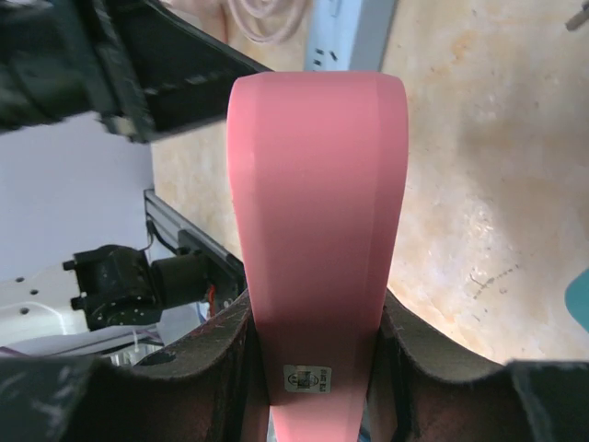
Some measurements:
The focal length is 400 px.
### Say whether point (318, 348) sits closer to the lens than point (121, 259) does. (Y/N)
Y

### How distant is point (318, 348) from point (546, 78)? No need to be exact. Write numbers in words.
One hundred forty-eight millimetres

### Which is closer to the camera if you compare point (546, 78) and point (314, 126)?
Point (314, 126)

